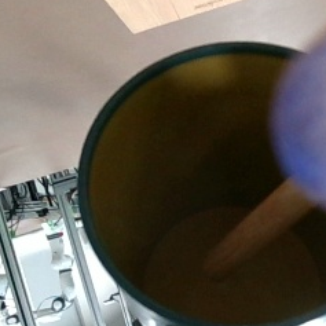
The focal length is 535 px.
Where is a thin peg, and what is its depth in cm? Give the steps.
Location: (256, 231)
Opposite edges: (242, 219), (266, 245)
Size in pixels = √((266 - 242)² + (245 - 219)²) = 35 px
Actual size ≈ 1.0 cm
Depth = focal length × actual size / size in pixels = 535 × 1.0 / 35 = 15.3 cm
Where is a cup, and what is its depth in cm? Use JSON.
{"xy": [172, 211], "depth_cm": 19.7}
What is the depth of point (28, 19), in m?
0.58
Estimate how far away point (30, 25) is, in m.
0.60
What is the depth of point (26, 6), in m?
0.55
